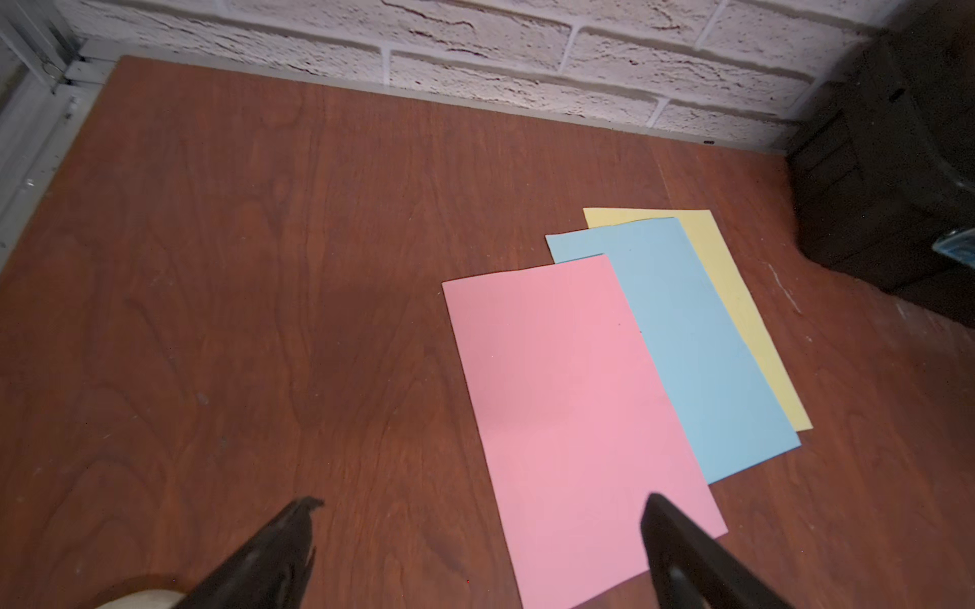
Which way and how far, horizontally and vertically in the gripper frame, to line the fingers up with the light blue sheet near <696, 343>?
Right by 183 mm, then down by 64 mm.
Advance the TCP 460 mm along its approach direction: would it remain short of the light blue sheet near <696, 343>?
No.
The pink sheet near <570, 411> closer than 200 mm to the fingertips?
Yes.
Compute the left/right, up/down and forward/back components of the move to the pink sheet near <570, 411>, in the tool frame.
Right by 65 mm, then down by 83 mm, then forward by 128 mm.
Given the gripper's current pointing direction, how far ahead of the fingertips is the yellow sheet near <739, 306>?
222 mm.
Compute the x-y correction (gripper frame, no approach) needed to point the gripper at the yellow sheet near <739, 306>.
Right by 240 mm, then down by 49 mm.
